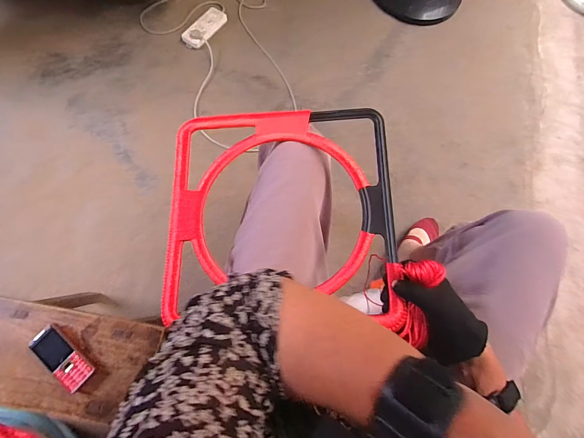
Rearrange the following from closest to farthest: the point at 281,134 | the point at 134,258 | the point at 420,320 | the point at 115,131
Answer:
the point at 420,320 → the point at 281,134 → the point at 134,258 → the point at 115,131

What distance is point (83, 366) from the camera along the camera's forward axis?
58.3cm

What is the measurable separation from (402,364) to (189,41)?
4.481 feet

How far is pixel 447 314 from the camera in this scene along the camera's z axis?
1.365ft

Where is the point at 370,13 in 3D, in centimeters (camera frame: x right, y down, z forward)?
(28.9, -75.4, 118.0)

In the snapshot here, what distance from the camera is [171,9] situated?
134.3cm

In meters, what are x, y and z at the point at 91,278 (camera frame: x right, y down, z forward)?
(-0.601, 0.178, 0.958)

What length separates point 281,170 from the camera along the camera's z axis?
1.574ft

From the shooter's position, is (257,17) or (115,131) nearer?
(115,131)

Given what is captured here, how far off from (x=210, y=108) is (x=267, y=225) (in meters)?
0.86

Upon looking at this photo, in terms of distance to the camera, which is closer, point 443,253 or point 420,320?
point 420,320

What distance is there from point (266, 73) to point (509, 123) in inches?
34.24

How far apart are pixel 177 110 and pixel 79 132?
15.76 inches

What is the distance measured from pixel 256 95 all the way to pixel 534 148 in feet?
3.21

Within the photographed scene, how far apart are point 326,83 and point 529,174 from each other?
751 mm

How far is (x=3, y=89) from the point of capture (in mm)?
1230

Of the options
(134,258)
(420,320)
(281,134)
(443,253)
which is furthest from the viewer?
(134,258)

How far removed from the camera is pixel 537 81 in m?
1.17

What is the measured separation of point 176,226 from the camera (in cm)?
49.3

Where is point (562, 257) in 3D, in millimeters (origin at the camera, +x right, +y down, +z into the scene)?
(389, 55, 462)

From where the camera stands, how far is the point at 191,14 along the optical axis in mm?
1314

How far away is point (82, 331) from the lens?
62.0 centimetres

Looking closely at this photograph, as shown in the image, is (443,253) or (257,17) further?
(257,17)
